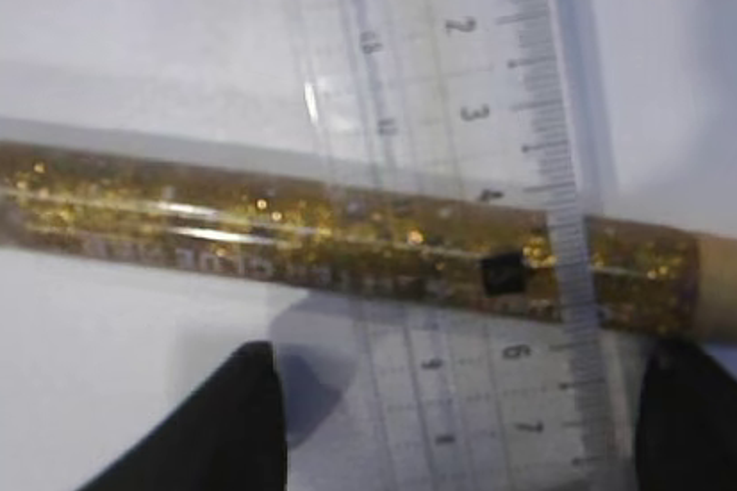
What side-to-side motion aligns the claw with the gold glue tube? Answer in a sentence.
The off-center distance of the gold glue tube from the gripper centerline is 11 millimeters left.
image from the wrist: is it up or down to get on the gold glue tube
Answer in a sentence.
Pointing the TCP at the gold glue tube means moving it in the image up.
